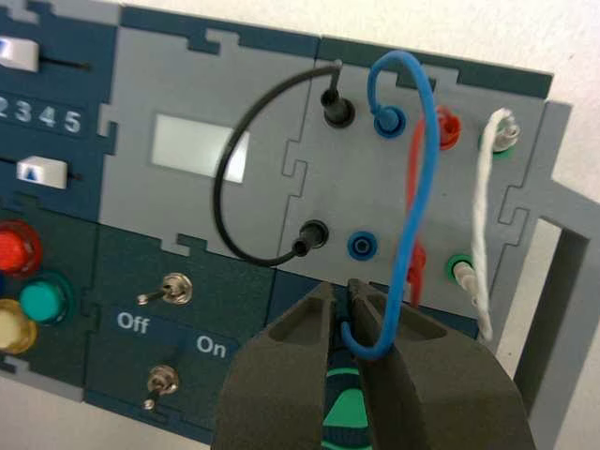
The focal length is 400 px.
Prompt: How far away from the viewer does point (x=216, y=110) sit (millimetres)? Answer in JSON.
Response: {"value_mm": 191}

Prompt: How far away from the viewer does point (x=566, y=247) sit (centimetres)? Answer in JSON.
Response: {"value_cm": 18}

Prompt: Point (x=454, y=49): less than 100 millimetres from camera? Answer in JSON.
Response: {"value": false}

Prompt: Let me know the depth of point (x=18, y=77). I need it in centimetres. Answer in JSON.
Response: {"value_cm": 21}

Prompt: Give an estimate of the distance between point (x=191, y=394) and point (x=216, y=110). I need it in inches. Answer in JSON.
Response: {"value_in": 6}

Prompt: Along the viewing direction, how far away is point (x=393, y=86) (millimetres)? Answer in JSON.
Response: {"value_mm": 171}

